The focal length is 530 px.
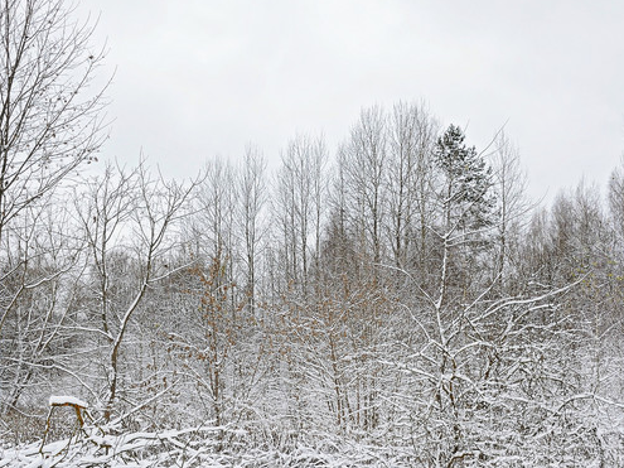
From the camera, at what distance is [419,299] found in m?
13.8

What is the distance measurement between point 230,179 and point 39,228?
23400mm

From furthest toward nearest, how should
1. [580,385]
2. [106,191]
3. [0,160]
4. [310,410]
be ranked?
[310,410] → [106,191] → [580,385] → [0,160]

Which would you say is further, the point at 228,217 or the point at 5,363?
the point at 228,217

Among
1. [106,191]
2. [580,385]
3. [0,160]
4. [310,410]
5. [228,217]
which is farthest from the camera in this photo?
[228,217]

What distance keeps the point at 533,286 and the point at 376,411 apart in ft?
15.5

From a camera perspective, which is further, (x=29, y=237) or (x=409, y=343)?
(x=409, y=343)

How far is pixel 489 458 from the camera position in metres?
7.13

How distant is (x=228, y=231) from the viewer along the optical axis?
99.2 feet

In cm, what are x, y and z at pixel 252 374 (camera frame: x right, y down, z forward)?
(-131, 319, 1210)

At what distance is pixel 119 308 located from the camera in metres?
19.6

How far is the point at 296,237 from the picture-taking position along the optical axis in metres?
31.7

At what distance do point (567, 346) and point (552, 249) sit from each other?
17610 millimetres

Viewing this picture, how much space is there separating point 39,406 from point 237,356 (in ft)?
13.5

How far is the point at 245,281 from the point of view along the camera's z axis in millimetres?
28829

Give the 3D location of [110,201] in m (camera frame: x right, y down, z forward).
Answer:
(-3.46, -0.55, 9.64)

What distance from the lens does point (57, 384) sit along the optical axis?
1002cm

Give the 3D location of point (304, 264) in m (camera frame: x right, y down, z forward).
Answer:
(-0.35, 1.76, 30.30)

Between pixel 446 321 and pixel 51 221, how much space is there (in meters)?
7.07

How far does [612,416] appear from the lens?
303 inches

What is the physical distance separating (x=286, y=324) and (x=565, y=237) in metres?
20.0

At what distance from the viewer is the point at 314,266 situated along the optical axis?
90.2 feet

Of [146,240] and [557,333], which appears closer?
[557,333]
